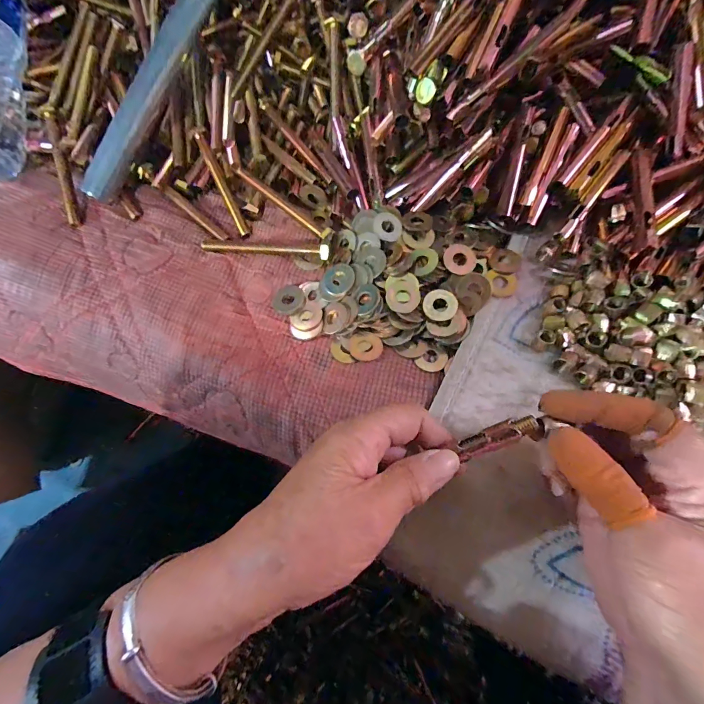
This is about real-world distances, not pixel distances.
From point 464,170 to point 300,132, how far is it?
15.9 cm

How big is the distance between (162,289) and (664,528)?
0.330 metres

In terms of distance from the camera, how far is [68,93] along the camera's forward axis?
32.9 centimetres

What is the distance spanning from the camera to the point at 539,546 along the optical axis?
220mm

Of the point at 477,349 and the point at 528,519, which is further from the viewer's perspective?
the point at 477,349

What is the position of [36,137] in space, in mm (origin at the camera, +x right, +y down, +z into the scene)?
(-282, -191, 330)

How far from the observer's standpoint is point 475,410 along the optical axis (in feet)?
0.798

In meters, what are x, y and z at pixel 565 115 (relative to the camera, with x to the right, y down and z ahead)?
(0.163, -0.181, 0.283)

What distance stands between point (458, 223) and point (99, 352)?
12.04 inches

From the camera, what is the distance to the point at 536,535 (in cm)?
22.0

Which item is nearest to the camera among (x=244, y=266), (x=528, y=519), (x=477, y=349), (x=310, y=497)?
(x=310, y=497)

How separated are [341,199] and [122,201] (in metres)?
0.185

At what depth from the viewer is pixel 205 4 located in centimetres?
28.1

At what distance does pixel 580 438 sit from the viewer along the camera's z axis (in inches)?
7.06

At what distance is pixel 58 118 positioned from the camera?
0.321 meters

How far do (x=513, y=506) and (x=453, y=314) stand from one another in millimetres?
130

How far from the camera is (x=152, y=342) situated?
285mm

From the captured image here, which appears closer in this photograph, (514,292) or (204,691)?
(204,691)

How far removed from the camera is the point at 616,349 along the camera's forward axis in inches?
9.64

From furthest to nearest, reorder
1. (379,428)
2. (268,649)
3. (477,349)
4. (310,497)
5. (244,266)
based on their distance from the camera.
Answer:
(268,649), (244,266), (477,349), (379,428), (310,497)

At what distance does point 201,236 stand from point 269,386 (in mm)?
145

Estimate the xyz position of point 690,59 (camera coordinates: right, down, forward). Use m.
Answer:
(0.233, -0.201, 0.254)

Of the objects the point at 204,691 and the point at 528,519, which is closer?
the point at 204,691
